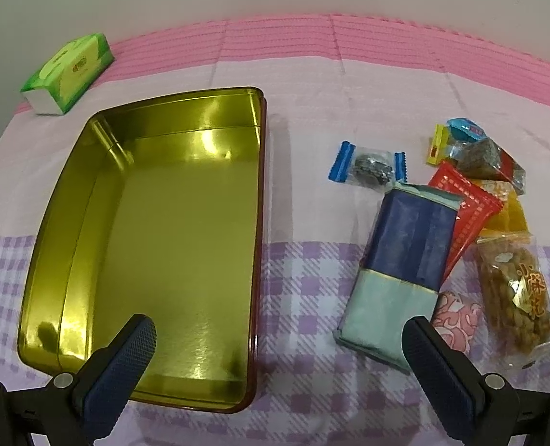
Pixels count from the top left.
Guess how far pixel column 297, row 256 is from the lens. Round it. Around 21 centimetres.
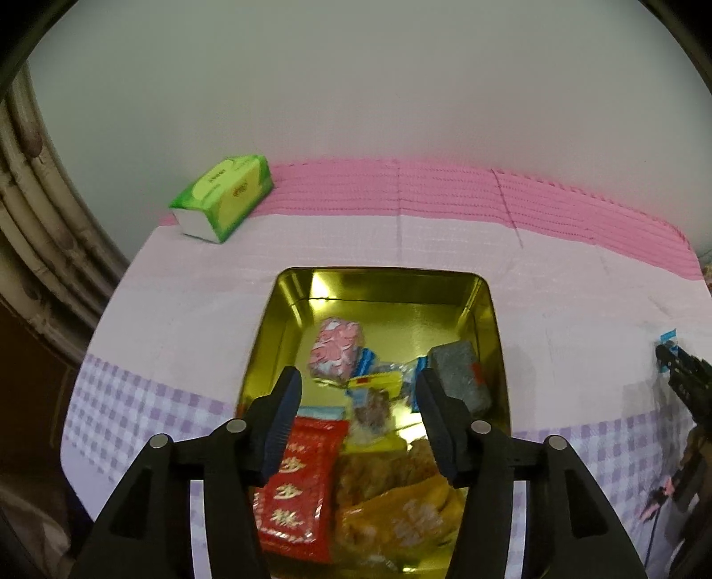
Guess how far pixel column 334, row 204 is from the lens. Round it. Around 35 centimetres.
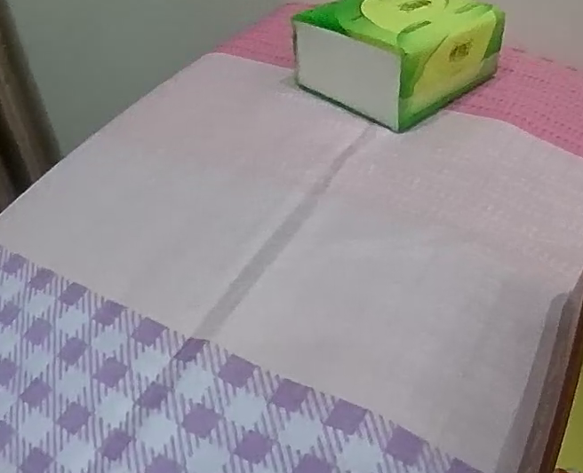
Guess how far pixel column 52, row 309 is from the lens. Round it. Around 25 centimetres.
